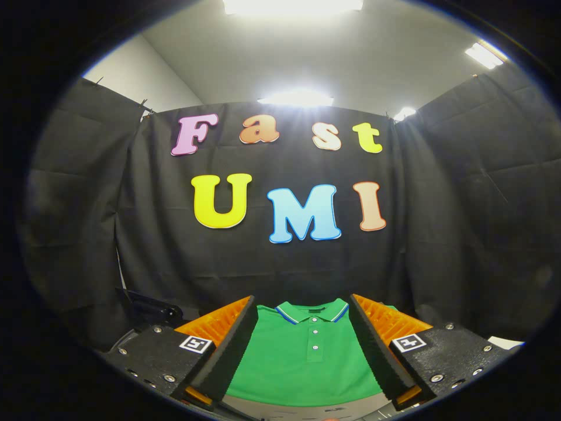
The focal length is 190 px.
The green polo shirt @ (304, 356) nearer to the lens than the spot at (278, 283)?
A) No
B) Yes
B)
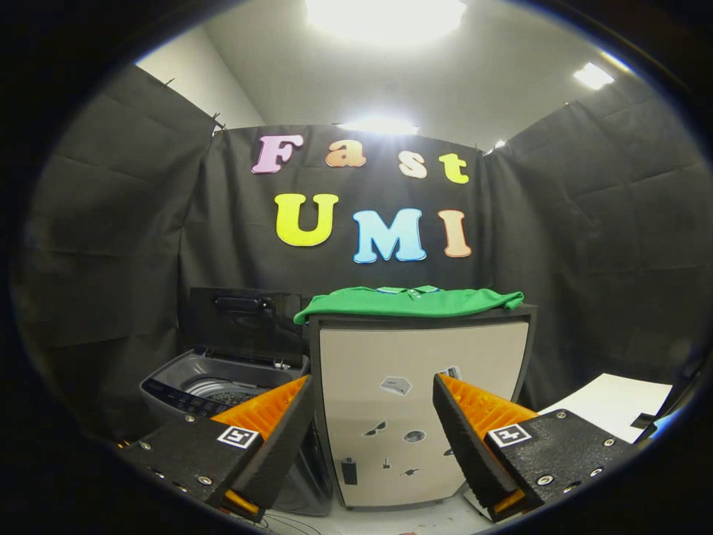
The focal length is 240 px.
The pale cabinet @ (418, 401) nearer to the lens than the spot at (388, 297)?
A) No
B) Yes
B)
